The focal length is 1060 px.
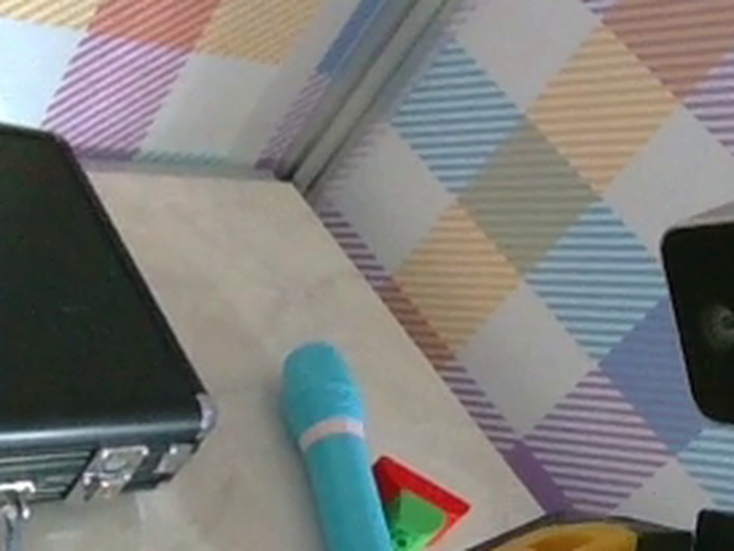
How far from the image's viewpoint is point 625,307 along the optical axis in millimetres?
755

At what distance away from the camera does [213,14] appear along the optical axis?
2.406ft

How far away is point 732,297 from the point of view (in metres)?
0.19

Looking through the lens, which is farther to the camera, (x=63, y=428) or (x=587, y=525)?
(x=63, y=428)

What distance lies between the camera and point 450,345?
0.85 m

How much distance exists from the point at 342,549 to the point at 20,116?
347mm

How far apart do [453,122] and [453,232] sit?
8.6 cm

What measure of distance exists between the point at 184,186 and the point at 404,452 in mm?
250

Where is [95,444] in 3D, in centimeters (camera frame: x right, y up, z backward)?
(-11.6, -7.4, -46.2)

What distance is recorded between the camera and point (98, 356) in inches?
19.17

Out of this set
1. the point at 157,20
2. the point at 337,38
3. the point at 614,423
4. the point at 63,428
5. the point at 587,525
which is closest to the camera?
the point at 587,525

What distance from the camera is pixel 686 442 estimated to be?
727 millimetres

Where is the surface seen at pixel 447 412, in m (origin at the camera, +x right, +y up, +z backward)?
(0.058, -0.098, -0.747)

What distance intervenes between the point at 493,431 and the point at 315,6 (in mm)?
346

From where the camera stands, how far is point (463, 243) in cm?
83.5

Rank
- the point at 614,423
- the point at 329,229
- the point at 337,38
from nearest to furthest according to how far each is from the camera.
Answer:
the point at 614,423, the point at 337,38, the point at 329,229

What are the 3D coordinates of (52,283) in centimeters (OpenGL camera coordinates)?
(-14.5, -0.5, -50.5)

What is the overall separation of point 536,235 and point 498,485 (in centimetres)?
19.7

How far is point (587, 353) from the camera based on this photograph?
77.3 cm

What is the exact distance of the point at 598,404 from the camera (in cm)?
76.8

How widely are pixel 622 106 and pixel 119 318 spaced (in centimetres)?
40.8

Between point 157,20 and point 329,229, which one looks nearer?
point 157,20
